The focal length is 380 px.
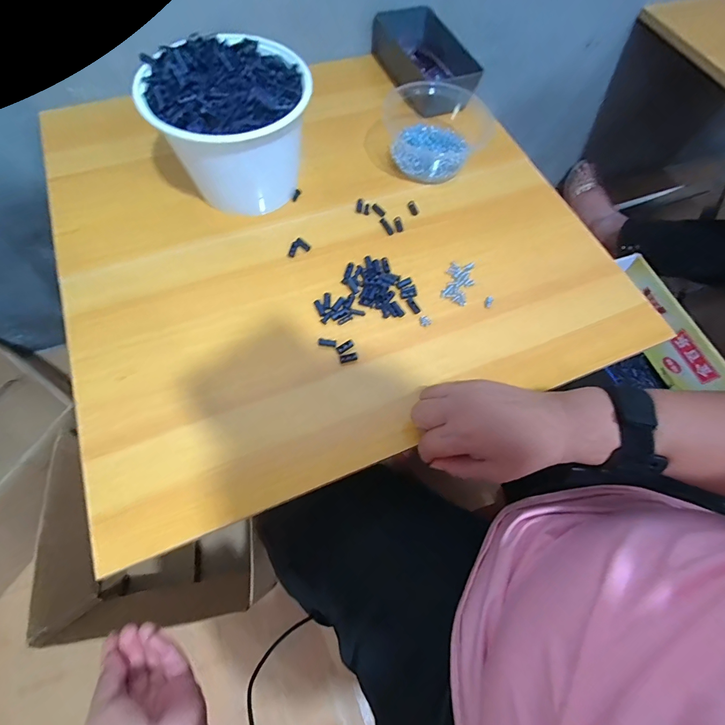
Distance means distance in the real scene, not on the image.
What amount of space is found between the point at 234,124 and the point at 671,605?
487mm

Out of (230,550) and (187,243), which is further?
(230,550)

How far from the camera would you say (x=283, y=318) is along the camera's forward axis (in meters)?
0.392

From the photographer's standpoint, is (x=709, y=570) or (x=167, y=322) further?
(x=167, y=322)

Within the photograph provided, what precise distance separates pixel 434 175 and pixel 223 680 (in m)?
0.876

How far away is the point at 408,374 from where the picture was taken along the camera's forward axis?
37.9 cm

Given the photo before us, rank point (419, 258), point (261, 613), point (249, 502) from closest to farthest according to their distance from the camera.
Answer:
point (249, 502), point (419, 258), point (261, 613)

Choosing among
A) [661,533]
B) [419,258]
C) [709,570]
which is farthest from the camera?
[419,258]

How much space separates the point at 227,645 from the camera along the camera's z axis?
0.679m

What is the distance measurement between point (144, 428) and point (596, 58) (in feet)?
3.777

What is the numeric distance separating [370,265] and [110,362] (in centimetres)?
28.3

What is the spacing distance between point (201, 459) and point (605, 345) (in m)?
0.428

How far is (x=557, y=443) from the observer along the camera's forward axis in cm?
28.0

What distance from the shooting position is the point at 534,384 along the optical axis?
39.0 centimetres

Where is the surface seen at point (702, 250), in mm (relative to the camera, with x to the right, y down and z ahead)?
(756, -248, 835)

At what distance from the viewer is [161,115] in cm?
36.3

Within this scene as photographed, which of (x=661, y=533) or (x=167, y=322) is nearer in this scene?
(x=661, y=533)

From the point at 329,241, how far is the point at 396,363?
0.172m

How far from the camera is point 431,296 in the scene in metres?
0.417

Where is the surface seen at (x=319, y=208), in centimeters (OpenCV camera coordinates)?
(-5.3, -19.0, 46.3)

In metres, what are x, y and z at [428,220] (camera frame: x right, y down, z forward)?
(0.082, -0.176, 0.466)

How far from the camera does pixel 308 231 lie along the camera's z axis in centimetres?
44.4

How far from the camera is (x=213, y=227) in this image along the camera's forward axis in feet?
1.429
